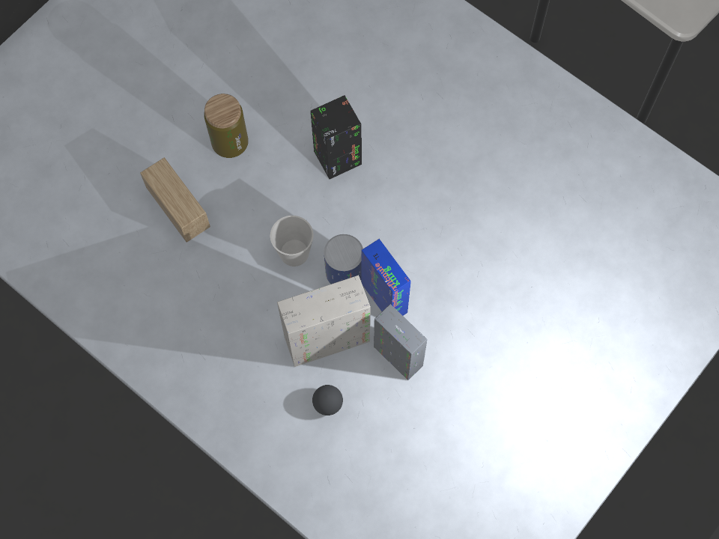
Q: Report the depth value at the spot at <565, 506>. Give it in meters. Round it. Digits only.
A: 2.2
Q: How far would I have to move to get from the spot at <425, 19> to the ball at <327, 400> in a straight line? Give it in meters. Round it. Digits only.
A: 0.9
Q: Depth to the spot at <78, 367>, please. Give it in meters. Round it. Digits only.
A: 3.0
